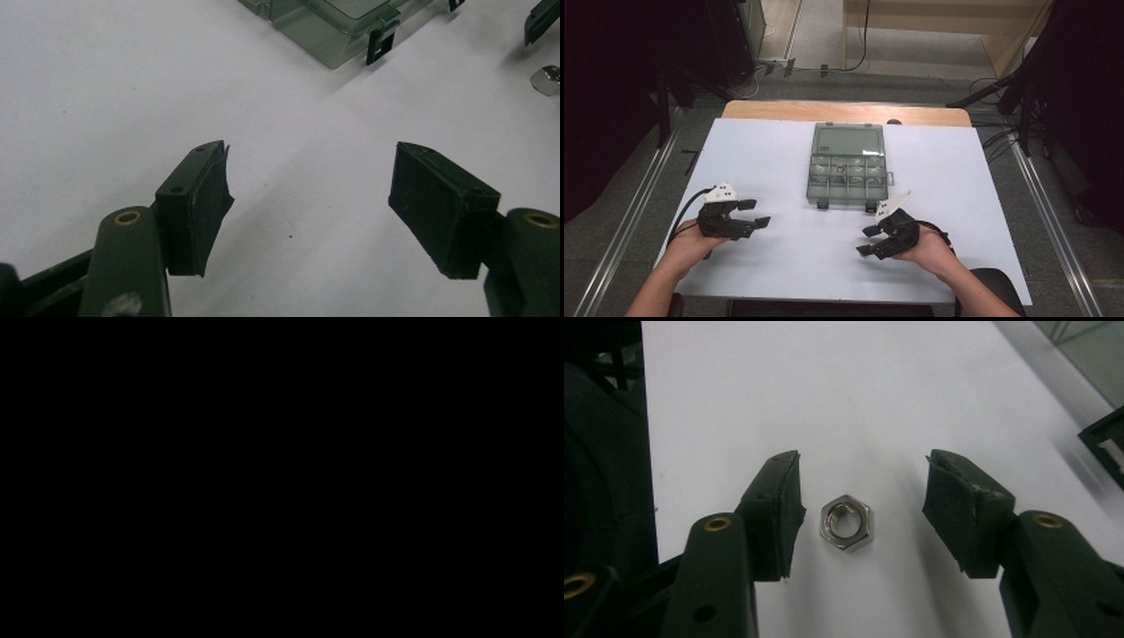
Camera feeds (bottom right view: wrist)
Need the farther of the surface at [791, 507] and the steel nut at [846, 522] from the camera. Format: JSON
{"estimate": "steel nut at [846, 522]"}
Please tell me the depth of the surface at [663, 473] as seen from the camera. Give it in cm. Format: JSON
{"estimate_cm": 16.3}
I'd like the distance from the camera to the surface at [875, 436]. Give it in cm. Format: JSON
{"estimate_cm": 13.6}
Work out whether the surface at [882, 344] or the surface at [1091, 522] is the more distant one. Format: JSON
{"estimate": "surface at [882, 344]"}
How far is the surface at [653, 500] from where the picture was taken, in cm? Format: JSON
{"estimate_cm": 17.2}
